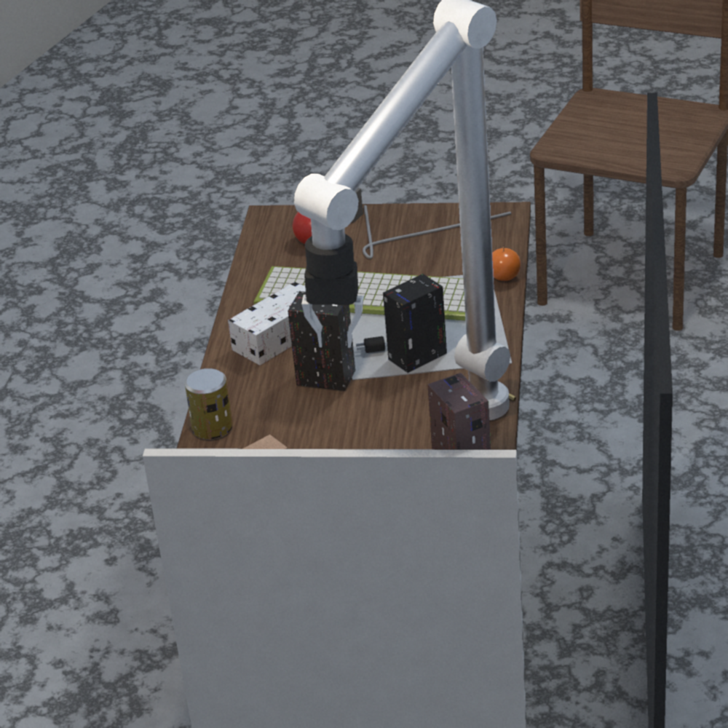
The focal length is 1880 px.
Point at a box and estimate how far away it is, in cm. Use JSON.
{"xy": [458, 415], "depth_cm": 308.5}
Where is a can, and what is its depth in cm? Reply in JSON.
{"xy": [208, 404], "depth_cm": 331.0}
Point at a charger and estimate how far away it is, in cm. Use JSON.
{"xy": [372, 344], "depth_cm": 352.7}
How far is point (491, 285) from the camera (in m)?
3.21
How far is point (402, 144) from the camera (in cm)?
590.8
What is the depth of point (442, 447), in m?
3.18
